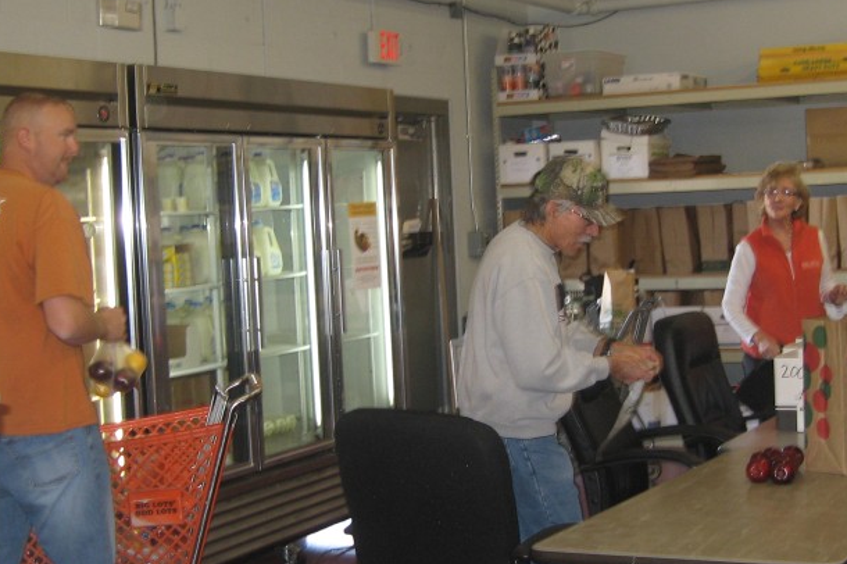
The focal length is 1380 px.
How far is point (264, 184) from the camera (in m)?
6.242
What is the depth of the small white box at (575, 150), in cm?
826.6
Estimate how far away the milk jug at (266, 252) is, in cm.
627.0
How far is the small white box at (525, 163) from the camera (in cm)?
827.3
